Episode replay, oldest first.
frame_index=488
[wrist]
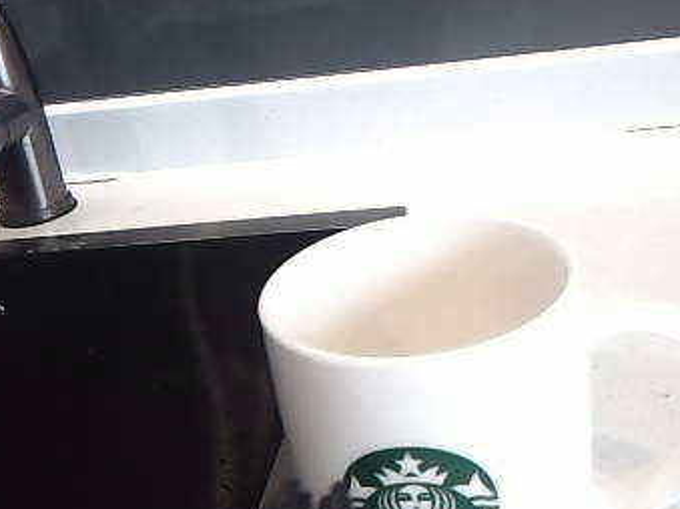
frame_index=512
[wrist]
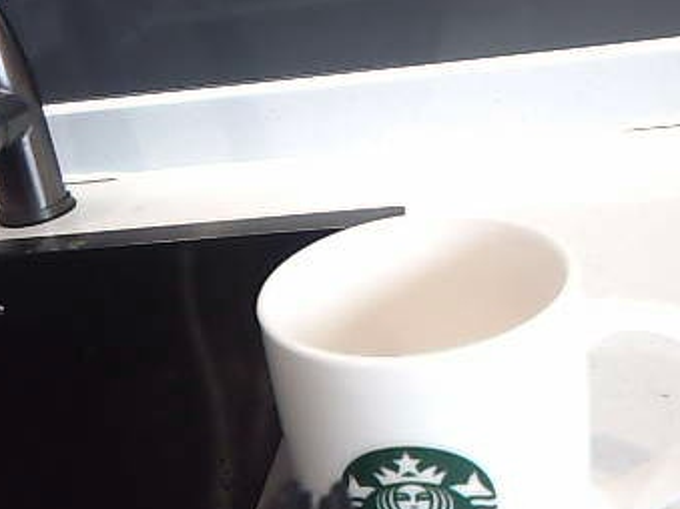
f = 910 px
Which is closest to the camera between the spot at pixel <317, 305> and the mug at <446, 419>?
the mug at <446, 419>
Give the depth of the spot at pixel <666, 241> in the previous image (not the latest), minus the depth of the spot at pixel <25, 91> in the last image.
-150 millimetres
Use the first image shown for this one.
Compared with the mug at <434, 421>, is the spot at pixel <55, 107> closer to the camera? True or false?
false
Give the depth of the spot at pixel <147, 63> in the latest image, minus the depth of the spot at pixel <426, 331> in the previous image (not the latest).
367 millimetres
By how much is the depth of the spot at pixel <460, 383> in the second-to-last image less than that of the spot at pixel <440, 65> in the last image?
402 millimetres
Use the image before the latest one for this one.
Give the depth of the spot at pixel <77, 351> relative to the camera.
508 millimetres
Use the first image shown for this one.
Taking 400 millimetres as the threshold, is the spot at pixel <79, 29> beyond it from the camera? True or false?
true
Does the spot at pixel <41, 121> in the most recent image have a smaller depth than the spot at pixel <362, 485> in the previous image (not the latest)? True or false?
false
